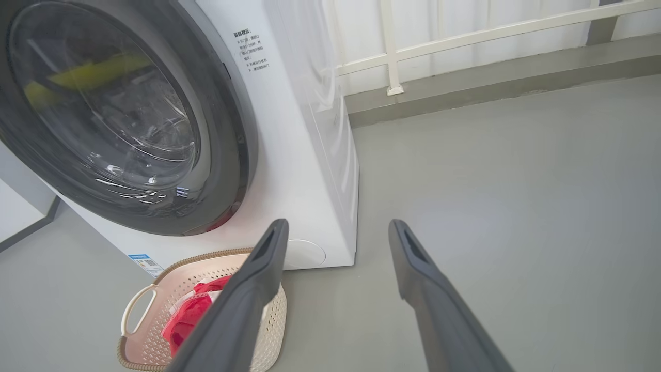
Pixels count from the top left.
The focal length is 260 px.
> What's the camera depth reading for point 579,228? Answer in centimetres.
around 47.4 cm
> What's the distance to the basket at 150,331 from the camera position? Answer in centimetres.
around 46.6 cm
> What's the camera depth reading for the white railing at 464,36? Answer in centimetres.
around 96.7 cm
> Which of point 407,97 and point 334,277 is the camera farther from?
point 407,97
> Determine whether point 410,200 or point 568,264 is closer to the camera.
point 568,264
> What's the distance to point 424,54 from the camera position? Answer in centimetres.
around 100.8 cm
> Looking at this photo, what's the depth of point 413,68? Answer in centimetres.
around 111.8 cm
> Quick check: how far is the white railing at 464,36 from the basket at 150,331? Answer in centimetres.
around 132.5 cm
